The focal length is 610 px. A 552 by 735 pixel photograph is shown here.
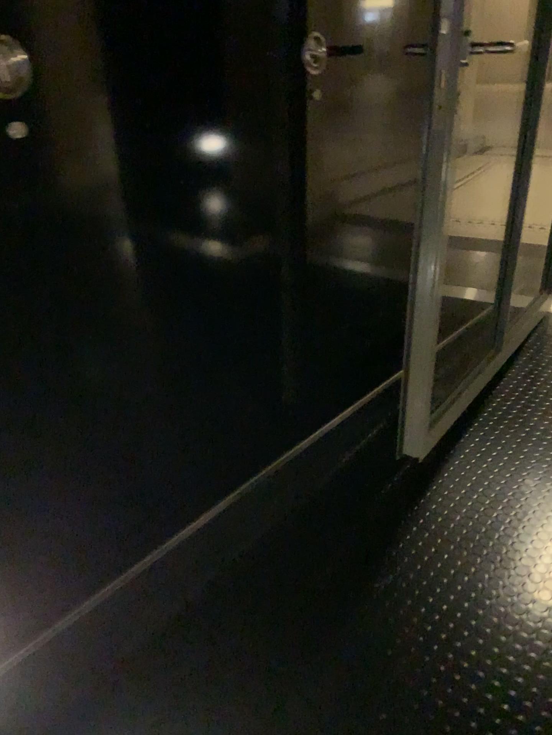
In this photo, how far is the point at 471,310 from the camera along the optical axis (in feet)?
7.07

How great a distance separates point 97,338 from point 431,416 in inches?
44.3

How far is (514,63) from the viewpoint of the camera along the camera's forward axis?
1749 millimetres

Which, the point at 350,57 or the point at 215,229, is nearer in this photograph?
the point at 215,229

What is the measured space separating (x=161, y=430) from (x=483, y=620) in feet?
2.74

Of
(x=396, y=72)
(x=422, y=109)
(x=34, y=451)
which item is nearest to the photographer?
(x=34, y=451)

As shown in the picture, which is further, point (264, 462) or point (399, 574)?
point (264, 462)

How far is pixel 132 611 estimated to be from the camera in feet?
4.44

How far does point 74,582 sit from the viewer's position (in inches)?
46.7

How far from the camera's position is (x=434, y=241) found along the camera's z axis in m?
1.51

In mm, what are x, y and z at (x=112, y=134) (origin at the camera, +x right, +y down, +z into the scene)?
(-260, -359, 970)

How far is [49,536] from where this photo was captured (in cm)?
110

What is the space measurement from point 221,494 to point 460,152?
40.8 inches

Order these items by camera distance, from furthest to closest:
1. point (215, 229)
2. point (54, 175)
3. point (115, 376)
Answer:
point (215, 229) → point (115, 376) → point (54, 175)

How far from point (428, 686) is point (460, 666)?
0.28 ft

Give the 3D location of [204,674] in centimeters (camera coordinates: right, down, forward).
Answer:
(-15, 67, 130)

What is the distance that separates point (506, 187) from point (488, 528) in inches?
41.5

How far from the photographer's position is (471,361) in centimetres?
210

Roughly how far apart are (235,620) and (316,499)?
0.44m

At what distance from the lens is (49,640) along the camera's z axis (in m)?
1.17

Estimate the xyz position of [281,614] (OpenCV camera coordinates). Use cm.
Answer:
(2, 59, 141)

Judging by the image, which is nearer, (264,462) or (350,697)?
(350,697)

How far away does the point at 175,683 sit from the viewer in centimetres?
129
